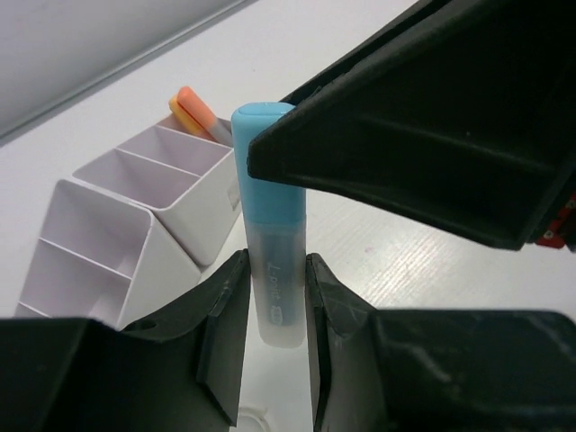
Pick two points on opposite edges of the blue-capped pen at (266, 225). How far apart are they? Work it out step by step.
True size ≈ 2.3 cm
Opposite edges: (245, 228), (305, 220)
Size in the image = √((305 − 245)² + (228 − 220)²) = 61 px
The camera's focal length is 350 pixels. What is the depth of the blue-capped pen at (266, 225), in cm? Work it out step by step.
Depth = focal length × true size ÷ size in the image = 350 × 2.3 ÷ 61 = 13.2 cm
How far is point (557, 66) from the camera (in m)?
0.078
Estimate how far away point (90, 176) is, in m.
0.296
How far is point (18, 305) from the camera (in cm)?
27.4
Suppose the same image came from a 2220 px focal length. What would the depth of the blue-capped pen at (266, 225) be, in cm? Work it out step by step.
Depth = focal length × true size ÷ size in the image = 2220 × 2.3 ÷ 61 = 83.7 cm
